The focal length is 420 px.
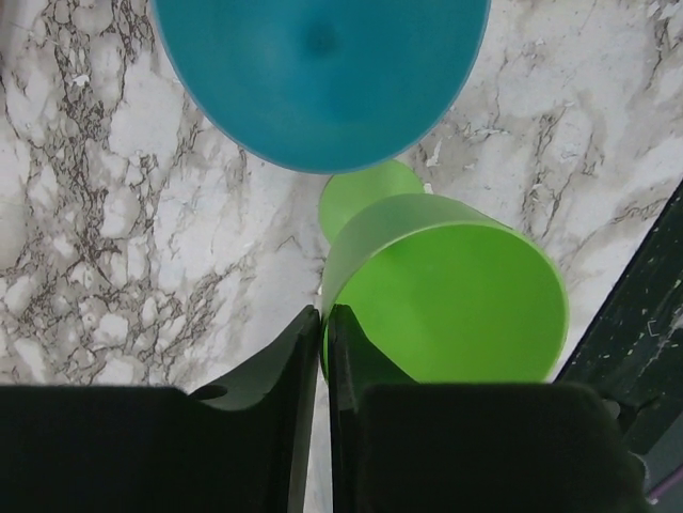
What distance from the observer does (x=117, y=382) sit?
33.5 centimetres

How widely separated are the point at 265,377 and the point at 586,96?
28.4cm

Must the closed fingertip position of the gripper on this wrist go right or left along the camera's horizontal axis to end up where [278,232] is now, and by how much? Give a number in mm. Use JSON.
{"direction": "left", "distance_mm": 40}

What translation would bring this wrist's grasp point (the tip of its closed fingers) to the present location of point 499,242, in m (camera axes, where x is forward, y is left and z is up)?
(0.007, -0.065, 0.026)

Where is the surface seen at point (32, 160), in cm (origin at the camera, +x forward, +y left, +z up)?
(26.6, 20.1, 6.5)

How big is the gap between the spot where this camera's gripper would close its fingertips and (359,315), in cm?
4.4

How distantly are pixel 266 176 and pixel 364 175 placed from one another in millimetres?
65

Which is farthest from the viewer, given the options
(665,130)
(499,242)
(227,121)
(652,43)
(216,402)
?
(665,130)

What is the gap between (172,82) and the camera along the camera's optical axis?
253 millimetres

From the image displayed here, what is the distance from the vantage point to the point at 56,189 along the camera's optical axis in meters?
0.27

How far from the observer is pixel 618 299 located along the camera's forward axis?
1.084 feet

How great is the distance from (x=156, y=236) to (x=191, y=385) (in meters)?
0.13

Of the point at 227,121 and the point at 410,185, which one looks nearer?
the point at 227,121

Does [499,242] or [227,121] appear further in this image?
[499,242]

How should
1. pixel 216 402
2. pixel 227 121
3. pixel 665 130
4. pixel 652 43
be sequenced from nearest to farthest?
pixel 216 402
pixel 227 121
pixel 652 43
pixel 665 130

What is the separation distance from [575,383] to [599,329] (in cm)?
5.5

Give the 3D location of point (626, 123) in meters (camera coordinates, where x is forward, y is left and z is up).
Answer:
(0.276, -0.188, 0.092)

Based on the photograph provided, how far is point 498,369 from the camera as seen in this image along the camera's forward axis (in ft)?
0.52

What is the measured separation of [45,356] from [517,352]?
0.34 metres

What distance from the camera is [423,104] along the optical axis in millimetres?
119

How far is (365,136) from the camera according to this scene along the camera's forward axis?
0.13m

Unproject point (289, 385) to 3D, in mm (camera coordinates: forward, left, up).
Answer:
(82, 11, -24)

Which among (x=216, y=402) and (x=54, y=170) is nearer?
(x=216, y=402)

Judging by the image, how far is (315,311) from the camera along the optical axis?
5.38 inches

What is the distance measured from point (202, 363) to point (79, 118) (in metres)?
0.19

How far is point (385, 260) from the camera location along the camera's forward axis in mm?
202

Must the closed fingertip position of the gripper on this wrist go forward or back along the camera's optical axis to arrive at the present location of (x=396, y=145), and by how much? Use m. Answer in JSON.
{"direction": "back", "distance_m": 0.034}
